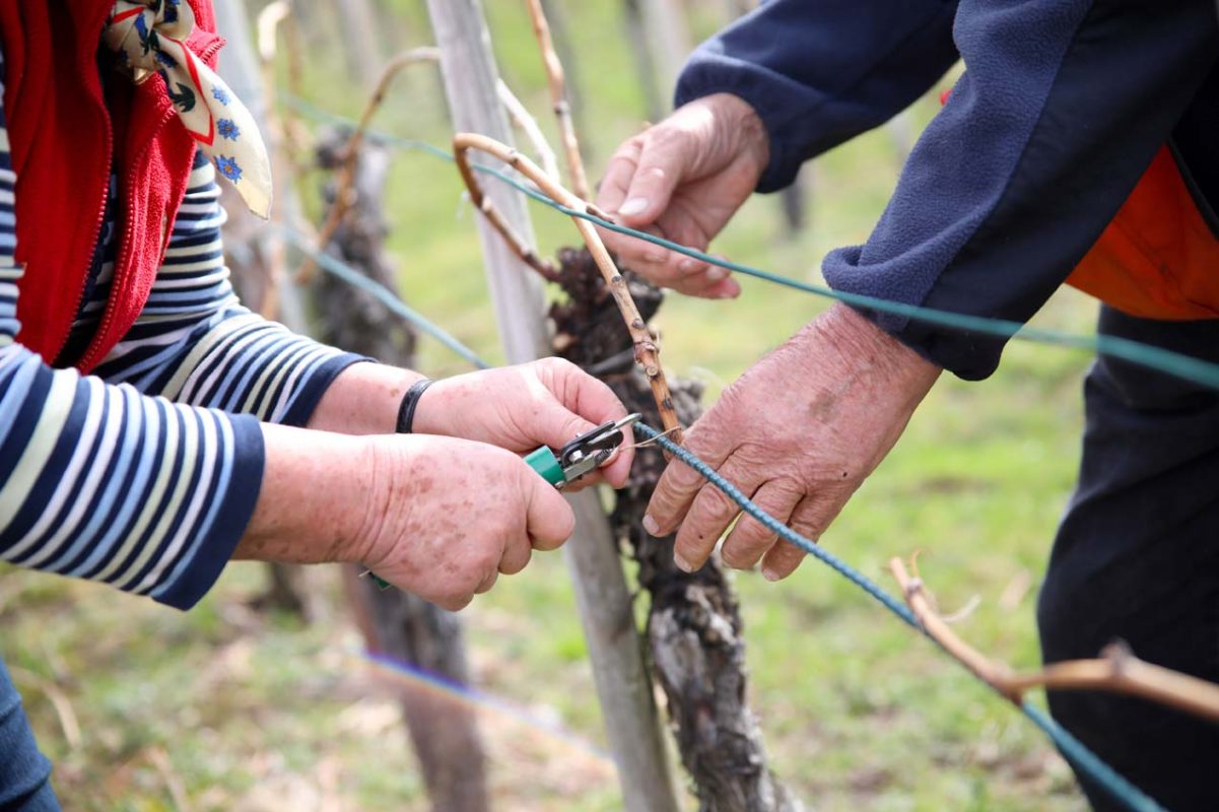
farther from lens, pixel (1092, 601) or pixel (986, 213) ... Pixel (1092, 601)
pixel (1029, 284) distance from the pruning shears at (568, 459) ... 29.3 cm
depth of the pruning shears at (568, 459) ... 105.8 cm
pixel (379, 548) observed depth ... 96.9 cm
distance from pixel (986, 213) to pixel (379, 548) ... 40.0 cm
